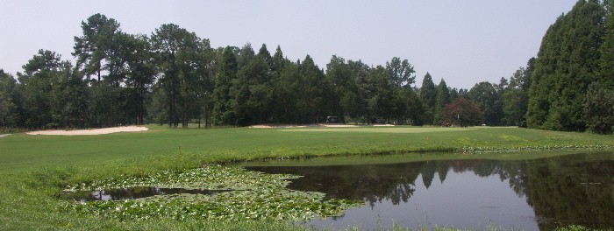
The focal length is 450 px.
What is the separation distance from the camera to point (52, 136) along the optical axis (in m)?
48.5

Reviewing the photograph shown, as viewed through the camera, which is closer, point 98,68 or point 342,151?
point 342,151

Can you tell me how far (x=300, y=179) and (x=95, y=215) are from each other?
1166 cm

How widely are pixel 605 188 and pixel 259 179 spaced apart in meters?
15.6

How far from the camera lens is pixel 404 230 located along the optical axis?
1177cm

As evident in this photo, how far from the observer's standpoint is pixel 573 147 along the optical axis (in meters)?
42.4

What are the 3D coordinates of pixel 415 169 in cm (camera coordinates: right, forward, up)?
(675, 2805, -336)

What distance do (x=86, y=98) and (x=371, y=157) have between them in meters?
58.7

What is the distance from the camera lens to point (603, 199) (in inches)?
666

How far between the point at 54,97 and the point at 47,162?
54320mm

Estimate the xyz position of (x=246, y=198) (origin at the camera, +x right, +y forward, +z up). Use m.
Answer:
(-2.34, 17.25, -3.18)

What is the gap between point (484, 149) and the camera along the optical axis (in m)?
41.1

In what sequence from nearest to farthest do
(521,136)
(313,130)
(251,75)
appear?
(521,136) < (313,130) < (251,75)

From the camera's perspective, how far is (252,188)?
20.0 meters

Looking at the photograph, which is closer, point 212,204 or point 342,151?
point 212,204

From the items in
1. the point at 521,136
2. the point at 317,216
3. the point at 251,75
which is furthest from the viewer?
the point at 251,75

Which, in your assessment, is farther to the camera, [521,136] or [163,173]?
[521,136]

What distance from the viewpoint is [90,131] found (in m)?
58.1

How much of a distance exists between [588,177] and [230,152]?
76.0 feet

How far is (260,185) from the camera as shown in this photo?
20.9 metres

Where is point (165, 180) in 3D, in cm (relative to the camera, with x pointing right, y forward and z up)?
(-731, 2320, -337)

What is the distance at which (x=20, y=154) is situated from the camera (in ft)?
99.9

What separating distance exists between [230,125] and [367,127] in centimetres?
2406
